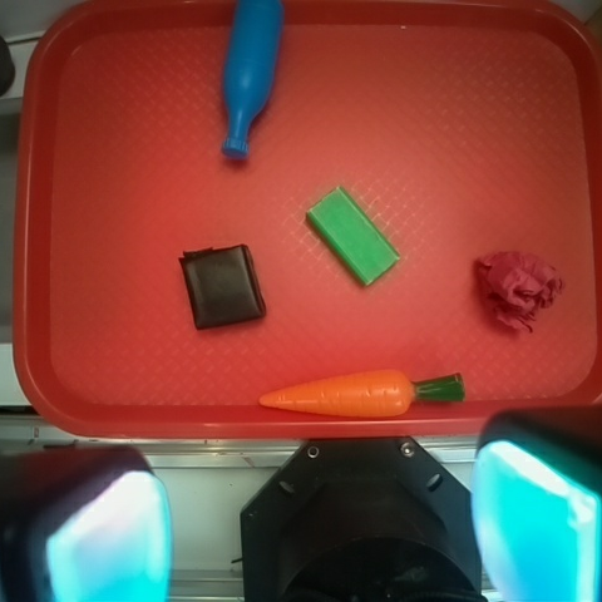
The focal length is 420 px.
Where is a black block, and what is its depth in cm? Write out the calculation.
Pixel: (223, 285)
Edges: (214, 249), (232, 323)
Size in pixels = sqrt((232 - 214)^2 + (323 - 249)^2) = 76 px
True size: about 4.8 cm
Distance = focal length * true size / size in pixels = 420 * 4.8 / 76 = 26.5 cm
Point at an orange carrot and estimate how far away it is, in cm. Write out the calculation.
Pixel: (358, 394)
Edges: (266, 394), (465, 394)
Size in pixels = 465 - 266 = 199 px
True size: about 12.5 cm
Distance = focal length * true size / size in pixels = 420 * 12.5 / 199 = 26.4 cm
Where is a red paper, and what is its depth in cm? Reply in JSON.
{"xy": [518, 287], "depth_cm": 23.3}
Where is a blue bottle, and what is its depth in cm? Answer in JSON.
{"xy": [248, 68], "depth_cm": 25.4}
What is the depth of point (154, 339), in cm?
26.9
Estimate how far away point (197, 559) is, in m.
0.267
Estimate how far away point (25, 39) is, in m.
0.286
